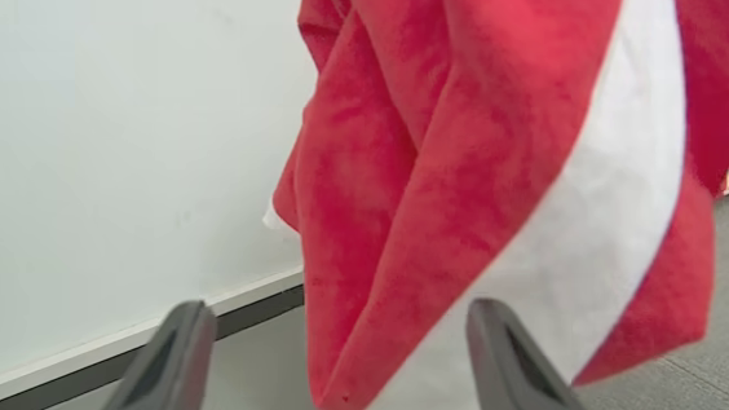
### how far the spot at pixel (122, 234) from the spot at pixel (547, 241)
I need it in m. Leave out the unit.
0.683

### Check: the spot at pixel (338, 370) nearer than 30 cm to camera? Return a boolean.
True

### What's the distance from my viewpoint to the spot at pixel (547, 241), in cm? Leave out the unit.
12.2

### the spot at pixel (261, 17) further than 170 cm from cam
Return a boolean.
False

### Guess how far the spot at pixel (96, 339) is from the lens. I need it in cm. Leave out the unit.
75.2

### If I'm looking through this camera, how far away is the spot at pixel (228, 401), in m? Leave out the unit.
0.779

